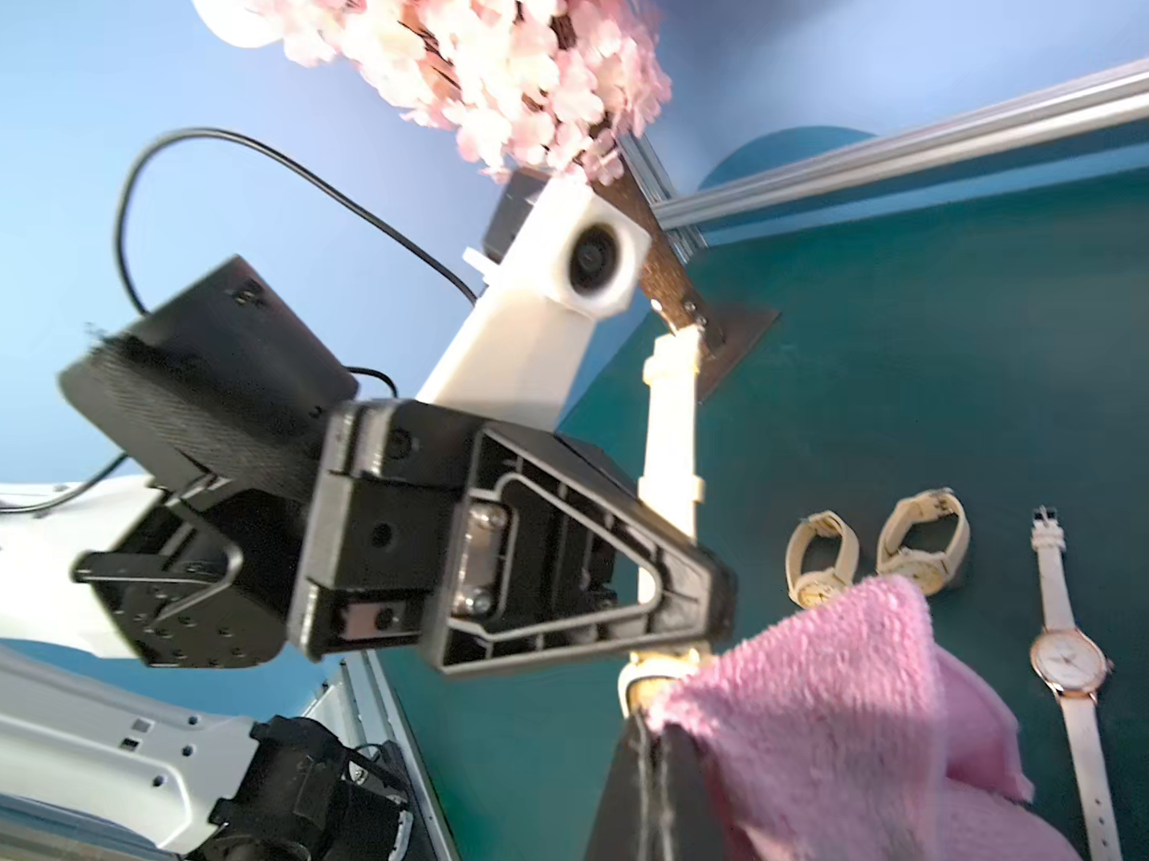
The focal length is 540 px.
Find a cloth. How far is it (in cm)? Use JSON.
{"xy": [891, 701], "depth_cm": 10.2}
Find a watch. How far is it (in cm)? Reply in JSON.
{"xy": [902, 557], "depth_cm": 33.4}
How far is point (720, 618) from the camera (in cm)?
12.1
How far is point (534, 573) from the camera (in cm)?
15.4
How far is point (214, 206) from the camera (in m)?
0.58
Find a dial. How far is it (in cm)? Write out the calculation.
Pixel: (1068, 657)
Edge pixels: (1048, 682), (1091, 639)
Apparent size = sqrt((1091 - 1048)^2 + (682 - 639)^2) = 61 px
Actual size ≈ 3.0 cm
Depth = focal length * actual size / apparent size = 540 * 3.0 / 61 = 26.6 cm
